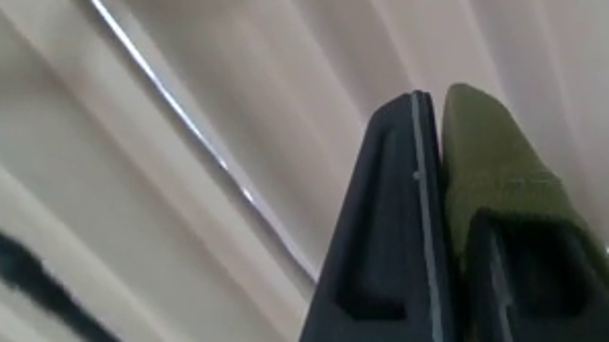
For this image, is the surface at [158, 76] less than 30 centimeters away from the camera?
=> nope
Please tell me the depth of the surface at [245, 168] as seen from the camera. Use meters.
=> The surface at [245, 168] has a depth from the camera of 0.839 meters.
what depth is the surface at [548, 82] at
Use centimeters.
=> The distance from the camera to the surface at [548, 82] is 81.5 centimeters.
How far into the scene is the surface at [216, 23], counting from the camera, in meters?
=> The surface at [216, 23] is at a depth of 0.711 meters.
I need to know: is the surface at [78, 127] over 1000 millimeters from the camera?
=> nope
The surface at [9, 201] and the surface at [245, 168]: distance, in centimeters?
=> The straight-line distance between the surface at [9, 201] and the surface at [245, 168] is 28.1 centimeters.
